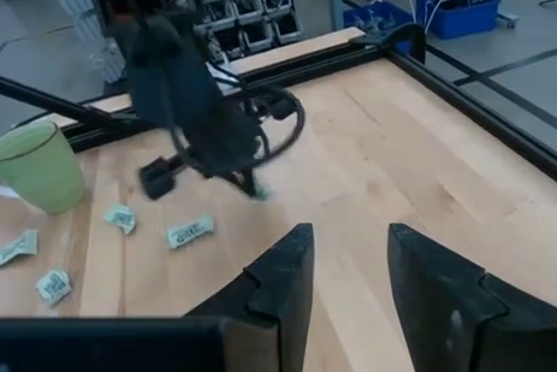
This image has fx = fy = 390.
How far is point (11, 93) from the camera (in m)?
0.56
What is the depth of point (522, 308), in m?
0.06
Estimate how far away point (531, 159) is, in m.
0.47
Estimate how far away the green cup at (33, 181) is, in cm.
49.0
